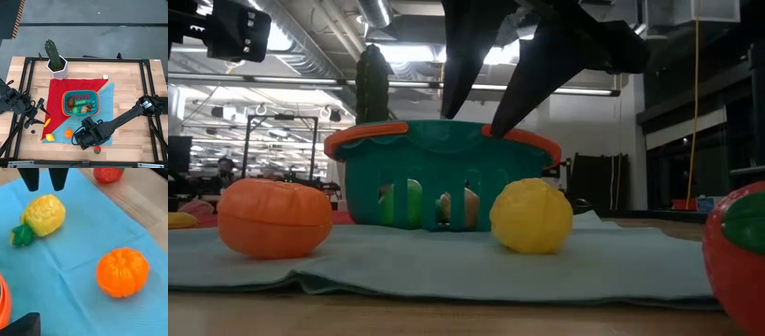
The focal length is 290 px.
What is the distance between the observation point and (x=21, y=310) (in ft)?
1.009

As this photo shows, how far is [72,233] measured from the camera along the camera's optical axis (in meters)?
0.380

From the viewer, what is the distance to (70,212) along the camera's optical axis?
1.349 feet

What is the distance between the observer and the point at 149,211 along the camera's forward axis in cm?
38.5

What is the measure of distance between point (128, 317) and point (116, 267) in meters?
0.050

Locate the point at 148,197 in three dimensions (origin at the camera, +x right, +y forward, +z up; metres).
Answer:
(0.090, 0.405, 0.074)

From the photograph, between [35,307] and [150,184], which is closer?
[35,307]

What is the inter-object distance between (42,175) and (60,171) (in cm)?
20.3

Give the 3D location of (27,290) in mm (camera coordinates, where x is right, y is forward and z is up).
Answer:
(-65, 327, -44)

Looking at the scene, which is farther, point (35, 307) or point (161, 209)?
point (161, 209)

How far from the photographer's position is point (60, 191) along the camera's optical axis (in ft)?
1.480

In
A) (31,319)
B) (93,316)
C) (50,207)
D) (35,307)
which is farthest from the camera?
(50,207)

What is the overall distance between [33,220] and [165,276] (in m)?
0.173

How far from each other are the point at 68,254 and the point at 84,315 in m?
0.091

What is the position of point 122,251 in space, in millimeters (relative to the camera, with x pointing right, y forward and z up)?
(39, 293, 0)

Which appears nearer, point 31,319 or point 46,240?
point 31,319

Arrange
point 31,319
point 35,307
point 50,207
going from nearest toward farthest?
1. point 31,319
2. point 35,307
3. point 50,207

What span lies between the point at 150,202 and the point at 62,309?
19.7 centimetres

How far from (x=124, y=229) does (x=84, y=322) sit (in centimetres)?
13.8

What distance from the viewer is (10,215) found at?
1.428 ft

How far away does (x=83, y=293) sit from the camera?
1.008ft

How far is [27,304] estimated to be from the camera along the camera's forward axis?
12.28 inches

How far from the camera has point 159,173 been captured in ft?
1.448
